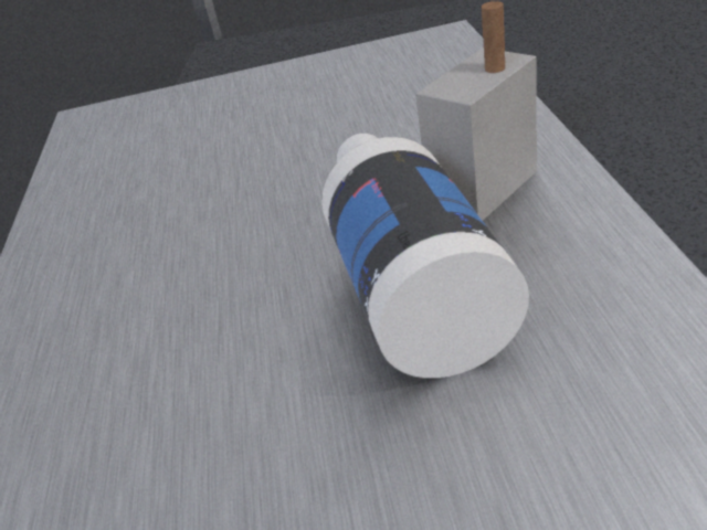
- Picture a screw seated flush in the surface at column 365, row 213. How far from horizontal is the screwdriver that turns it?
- Approximately 53 degrees.
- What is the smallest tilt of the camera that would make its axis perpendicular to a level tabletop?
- Approximately 53 degrees.
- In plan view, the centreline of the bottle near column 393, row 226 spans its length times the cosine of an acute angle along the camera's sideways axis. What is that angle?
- Approximately 75 degrees.
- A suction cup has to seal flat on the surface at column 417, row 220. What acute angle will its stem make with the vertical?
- Approximately 5 degrees.
